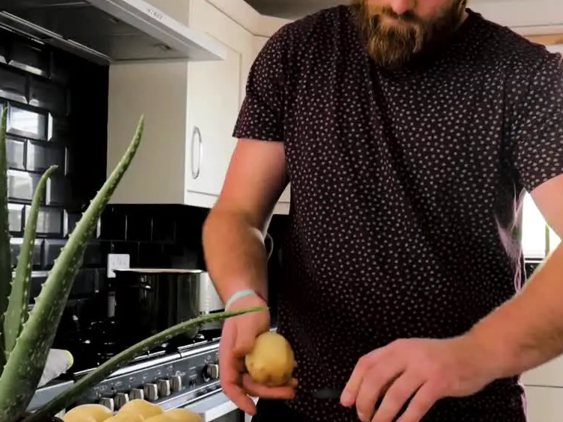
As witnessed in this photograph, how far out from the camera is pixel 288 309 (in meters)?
1.34

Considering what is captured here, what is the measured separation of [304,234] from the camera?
130 centimetres

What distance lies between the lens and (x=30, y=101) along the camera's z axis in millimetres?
2436

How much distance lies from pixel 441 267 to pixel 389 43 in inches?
13.7

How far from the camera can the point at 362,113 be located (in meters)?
1.27

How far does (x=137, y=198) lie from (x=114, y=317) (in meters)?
0.40

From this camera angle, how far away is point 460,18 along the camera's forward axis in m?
1.28

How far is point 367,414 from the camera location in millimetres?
886

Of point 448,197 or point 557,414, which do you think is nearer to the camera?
point 448,197

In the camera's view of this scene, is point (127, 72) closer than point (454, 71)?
No

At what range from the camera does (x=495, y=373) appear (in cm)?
94

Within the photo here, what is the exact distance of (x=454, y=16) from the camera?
1.26 metres

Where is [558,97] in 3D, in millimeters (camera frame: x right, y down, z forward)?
(390, -160, 1135)

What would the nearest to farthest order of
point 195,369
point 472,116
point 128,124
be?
1. point 472,116
2. point 195,369
3. point 128,124

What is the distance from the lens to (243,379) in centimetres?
107

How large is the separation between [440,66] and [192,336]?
1353 millimetres

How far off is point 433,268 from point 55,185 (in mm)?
1671

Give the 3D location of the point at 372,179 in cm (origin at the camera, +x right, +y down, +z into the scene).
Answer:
(14, -5, 125)

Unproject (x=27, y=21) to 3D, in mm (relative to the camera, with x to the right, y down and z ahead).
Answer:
(-677, -507, 2208)

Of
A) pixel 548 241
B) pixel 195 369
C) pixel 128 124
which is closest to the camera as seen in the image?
pixel 195 369

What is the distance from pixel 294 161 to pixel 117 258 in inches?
66.6

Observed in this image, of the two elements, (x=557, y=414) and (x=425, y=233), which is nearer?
(x=425, y=233)

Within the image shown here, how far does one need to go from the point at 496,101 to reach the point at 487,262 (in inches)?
9.4
